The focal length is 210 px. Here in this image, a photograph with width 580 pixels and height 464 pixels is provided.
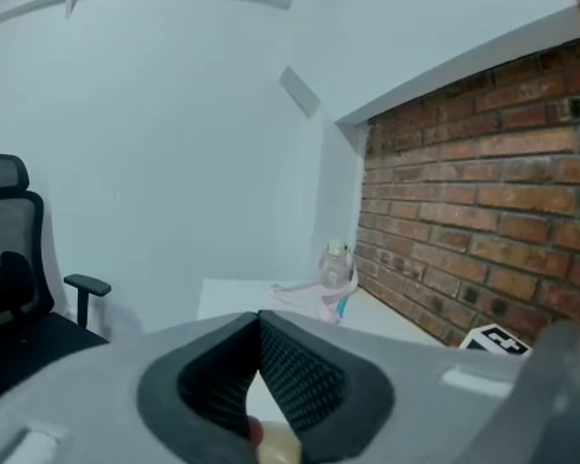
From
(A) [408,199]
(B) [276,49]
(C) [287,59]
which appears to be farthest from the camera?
(B) [276,49]

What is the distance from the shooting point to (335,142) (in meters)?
0.816

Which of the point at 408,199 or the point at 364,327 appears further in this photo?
the point at 408,199

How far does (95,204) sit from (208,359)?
1.008 meters

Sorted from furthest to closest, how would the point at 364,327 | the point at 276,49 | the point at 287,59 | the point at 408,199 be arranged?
the point at 276,49, the point at 287,59, the point at 408,199, the point at 364,327

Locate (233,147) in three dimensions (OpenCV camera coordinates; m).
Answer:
(-0.232, -0.354, 0.814)

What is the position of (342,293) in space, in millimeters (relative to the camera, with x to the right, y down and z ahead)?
(187, 221, 745)

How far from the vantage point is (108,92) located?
58.6 cm

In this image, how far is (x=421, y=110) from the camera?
56.6 centimetres

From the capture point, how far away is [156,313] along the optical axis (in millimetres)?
822

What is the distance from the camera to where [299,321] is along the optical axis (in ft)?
0.329

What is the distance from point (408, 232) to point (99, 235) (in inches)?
47.20

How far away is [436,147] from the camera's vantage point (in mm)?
536

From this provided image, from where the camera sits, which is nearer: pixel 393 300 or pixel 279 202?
pixel 393 300

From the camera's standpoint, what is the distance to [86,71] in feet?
1.695

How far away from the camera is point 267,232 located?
913 millimetres

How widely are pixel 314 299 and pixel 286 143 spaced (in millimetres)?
650

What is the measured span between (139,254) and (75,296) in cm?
43.9

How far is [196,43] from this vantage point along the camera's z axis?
0.665 m

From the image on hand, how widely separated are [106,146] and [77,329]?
822mm

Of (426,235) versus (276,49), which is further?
(276,49)

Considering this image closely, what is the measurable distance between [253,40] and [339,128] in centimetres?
59.4

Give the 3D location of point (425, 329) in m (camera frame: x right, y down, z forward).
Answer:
(0.388, 0.281, 0.539)
